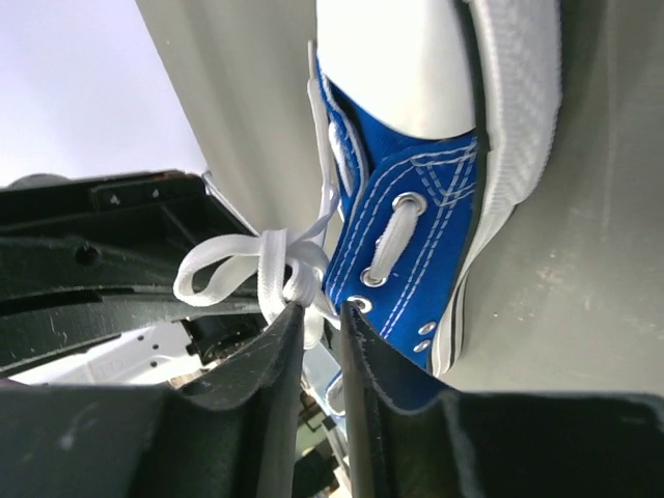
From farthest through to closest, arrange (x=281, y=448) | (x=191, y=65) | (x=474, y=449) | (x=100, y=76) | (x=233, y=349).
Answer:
(x=100, y=76) → (x=233, y=349) → (x=191, y=65) → (x=281, y=448) → (x=474, y=449)

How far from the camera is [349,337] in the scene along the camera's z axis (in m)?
0.105

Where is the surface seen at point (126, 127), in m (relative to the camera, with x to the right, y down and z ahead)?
(-0.322, -0.196, 0.631)

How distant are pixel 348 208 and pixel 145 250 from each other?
0.288ft

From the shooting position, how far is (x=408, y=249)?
0.435ft

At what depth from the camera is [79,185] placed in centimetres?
17.1

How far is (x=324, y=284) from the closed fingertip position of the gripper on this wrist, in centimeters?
1.2

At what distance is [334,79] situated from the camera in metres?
0.132

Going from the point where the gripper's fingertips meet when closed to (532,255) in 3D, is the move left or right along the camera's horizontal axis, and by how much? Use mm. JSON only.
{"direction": "right", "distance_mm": 80}

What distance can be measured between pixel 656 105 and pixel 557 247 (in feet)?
0.188

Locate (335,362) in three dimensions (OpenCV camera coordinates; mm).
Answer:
(5, 150, 554)

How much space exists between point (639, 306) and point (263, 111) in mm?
276

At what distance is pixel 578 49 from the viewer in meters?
0.103

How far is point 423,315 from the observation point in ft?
0.542

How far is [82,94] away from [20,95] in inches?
2.87

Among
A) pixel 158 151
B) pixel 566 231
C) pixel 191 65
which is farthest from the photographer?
pixel 158 151

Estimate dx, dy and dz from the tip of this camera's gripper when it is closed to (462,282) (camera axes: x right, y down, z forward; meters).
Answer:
(0.065, -0.006, 0.041)

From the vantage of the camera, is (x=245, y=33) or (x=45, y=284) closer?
(x=45, y=284)

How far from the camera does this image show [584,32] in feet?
0.328

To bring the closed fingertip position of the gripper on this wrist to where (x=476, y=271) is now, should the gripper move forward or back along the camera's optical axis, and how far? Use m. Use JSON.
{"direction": "forward", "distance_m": 0.040}

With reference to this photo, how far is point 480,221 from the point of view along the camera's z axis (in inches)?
5.13

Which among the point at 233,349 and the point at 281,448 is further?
the point at 233,349

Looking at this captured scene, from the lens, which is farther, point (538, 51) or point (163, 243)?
point (163, 243)

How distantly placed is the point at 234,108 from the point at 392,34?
31.0 centimetres

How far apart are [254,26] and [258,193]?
0.225 meters

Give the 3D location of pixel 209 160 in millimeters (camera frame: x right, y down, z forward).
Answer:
(-190, -142, 627)

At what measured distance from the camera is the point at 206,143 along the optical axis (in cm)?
57.4
